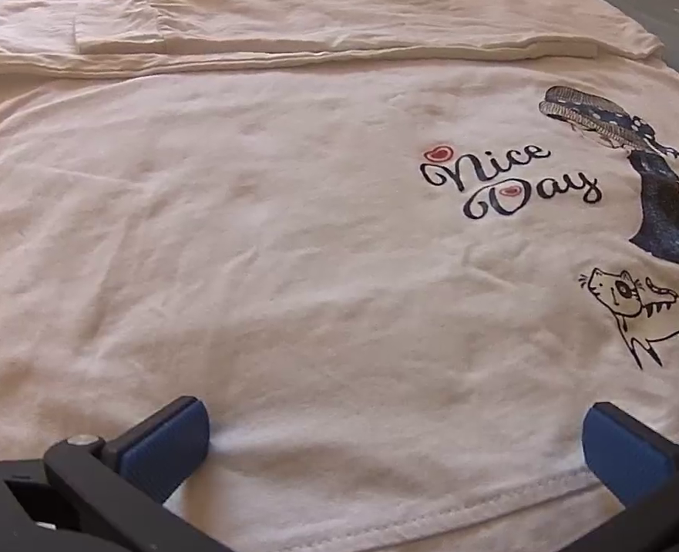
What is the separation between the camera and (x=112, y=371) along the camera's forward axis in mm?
158

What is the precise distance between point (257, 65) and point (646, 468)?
266mm

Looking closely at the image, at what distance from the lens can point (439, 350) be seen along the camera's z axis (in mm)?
173

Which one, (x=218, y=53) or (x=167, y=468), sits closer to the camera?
(x=167, y=468)

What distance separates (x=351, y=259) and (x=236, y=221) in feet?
0.15

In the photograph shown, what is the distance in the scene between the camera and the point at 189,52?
300 mm

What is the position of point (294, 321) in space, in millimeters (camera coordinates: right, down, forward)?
(-14, 14, 176)

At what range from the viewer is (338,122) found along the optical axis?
25.7cm

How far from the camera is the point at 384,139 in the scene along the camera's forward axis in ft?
0.82

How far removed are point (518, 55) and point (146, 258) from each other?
26.7 centimetres

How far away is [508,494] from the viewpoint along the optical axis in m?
0.14

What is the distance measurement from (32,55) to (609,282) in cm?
30.5

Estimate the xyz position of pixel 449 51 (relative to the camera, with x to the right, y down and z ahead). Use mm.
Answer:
(64, -134, 319)

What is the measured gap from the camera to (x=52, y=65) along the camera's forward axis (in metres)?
0.27

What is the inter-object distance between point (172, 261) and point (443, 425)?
104 millimetres

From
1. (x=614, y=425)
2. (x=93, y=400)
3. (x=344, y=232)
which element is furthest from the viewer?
(x=344, y=232)

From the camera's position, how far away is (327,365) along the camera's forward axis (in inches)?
6.59

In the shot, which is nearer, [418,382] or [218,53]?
[418,382]

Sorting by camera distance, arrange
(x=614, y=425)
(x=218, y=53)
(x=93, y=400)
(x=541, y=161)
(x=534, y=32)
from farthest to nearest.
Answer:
(x=534, y=32) → (x=218, y=53) → (x=541, y=161) → (x=93, y=400) → (x=614, y=425)

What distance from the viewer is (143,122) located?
24.6 cm

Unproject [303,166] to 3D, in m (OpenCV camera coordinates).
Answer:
(-0.015, -0.045, 0.233)

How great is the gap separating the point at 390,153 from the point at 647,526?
0.20 meters

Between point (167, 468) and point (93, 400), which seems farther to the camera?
point (93, 400)
